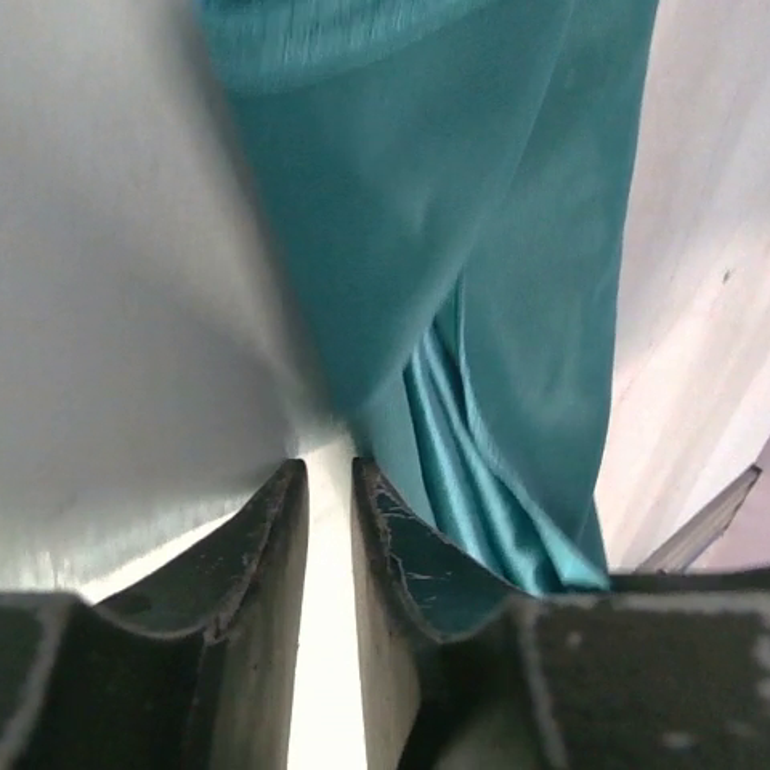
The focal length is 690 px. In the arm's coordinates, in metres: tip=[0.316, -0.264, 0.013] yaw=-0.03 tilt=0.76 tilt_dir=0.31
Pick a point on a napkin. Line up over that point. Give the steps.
Napkin: at (477, 241)
Going straight down, the gripper lands at: (310, 464)
Gap right in the image ≈ 0.045 m
Gap up in the image ≈ 0.039 m
Image right, in the arm's axes = (cos(yaw), sin(yaw)) = (cos(-0.03), sin(-0.03)) = (1.000, -0.030)
Image up, in the arm's axes = (-sin(yaw), cos(yaw)) = (0.030, 1.000)
Move = gap right · image right + gap up · image up = 0.045 · (1.000, -0.030) + 0.039 · (0.030, 1.000) = (0.046, 0.038) m
New position = tip + move = (0.316, -0.264) + (0.046, 0.038) = (0.362, -0.226) m
Length of the move = √(0.046² + 0.038²) = 0.060 m
Lined up to begin with (within 0.02 m)? 0.060 ≥ 0.02, so no
